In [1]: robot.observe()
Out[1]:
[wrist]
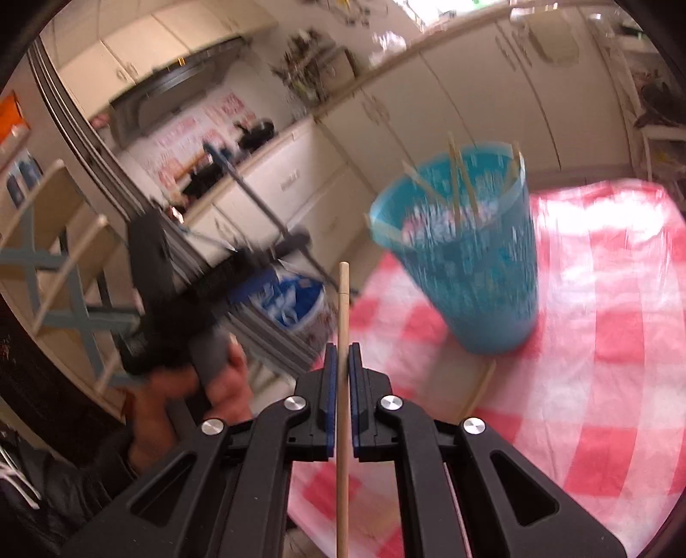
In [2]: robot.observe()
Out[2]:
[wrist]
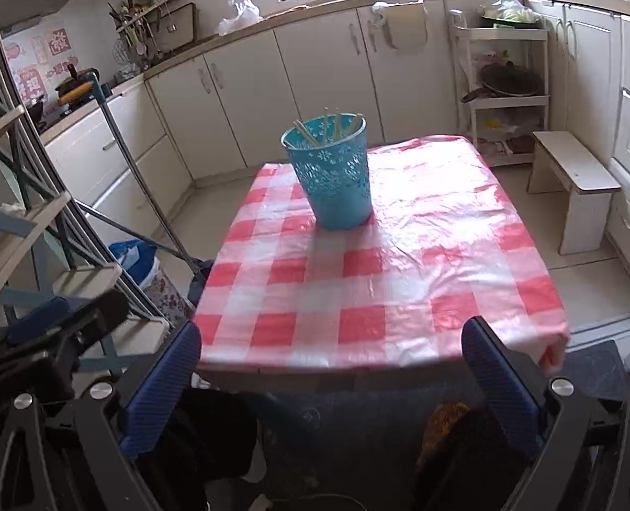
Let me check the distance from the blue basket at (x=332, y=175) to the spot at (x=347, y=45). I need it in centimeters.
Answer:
106.0 centimeters
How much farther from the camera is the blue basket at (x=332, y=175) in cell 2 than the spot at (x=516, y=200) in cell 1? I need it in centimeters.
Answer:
33.3 centimeters
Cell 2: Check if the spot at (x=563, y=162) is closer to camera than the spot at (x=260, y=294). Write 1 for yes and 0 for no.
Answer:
0
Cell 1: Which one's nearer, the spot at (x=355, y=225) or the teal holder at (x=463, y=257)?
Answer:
the teal holder at (x=463, y=257)
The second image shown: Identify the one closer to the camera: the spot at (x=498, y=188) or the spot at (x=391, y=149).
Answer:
the spot at (x=498, y=188)
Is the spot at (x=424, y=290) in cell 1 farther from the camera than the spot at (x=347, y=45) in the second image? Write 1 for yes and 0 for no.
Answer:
0
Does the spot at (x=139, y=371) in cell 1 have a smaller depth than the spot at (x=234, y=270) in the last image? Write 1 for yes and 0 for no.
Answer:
1
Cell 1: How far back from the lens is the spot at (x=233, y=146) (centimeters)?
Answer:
153.3 centimeters
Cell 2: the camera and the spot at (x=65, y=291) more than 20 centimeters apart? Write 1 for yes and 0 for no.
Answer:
1
